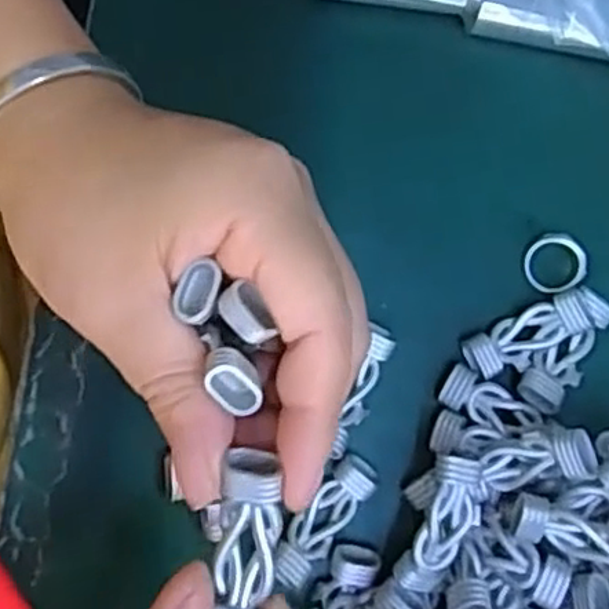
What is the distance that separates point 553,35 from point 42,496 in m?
0.236

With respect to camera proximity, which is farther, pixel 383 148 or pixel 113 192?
pixel 383 148

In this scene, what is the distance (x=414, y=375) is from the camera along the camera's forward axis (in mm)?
300

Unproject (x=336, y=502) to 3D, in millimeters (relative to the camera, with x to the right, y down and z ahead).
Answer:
(11, 64, 295)

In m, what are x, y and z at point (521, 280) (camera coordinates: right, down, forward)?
(0.077, -0.010, 0.298)

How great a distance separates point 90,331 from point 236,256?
40 millimetres

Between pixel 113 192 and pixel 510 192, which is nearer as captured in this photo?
pixel 113 192

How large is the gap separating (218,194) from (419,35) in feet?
0.499

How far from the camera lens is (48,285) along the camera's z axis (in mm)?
204

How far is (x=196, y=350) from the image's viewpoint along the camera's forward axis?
0.202 meters

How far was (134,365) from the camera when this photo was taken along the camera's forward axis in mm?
202

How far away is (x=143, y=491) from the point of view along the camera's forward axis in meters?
0.292

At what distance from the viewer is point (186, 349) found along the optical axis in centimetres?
20.1

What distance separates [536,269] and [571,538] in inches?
3.44

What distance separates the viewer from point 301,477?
0.200 metres

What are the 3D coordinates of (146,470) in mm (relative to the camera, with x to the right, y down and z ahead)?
(-52, 53, 292)

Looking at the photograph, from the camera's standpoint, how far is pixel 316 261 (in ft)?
0.638

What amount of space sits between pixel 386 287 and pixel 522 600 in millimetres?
107

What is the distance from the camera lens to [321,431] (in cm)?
19.7

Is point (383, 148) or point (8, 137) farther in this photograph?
point (383, 148)

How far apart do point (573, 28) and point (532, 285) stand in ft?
0.302
